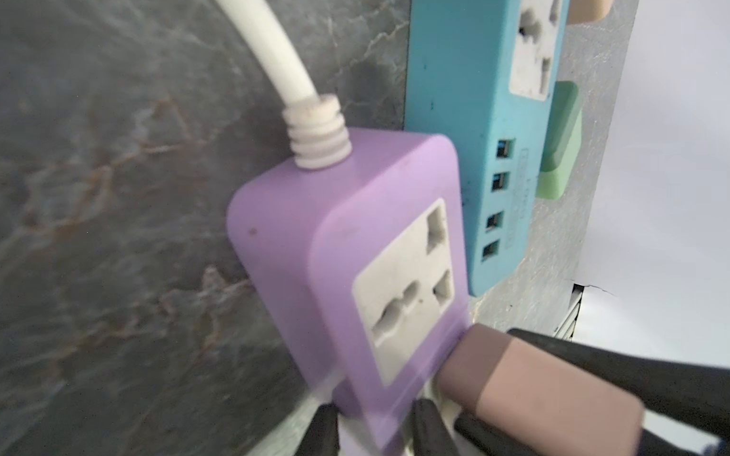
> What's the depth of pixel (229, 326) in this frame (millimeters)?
79
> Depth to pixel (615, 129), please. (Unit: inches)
16.0
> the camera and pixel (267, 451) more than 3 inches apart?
Yes.
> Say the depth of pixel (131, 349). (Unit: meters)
0.064
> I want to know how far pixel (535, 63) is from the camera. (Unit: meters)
0.100
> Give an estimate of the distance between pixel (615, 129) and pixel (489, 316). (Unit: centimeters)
34.8
